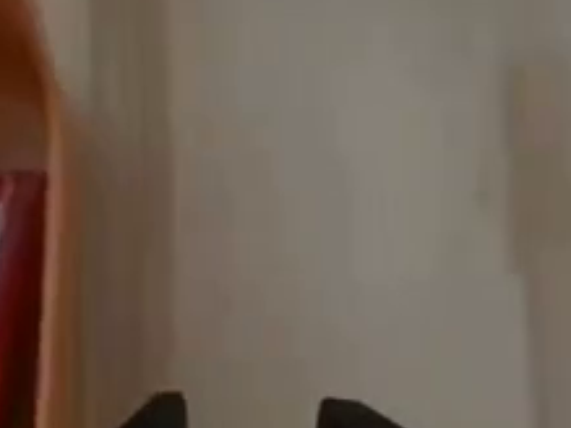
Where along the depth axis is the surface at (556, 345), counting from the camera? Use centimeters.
25.8 cm
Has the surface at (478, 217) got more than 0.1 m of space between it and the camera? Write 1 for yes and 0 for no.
1
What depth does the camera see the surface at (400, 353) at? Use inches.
10.1 in
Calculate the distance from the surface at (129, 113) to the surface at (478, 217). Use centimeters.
11.3 cm
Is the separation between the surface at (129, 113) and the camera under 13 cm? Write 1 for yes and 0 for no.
0
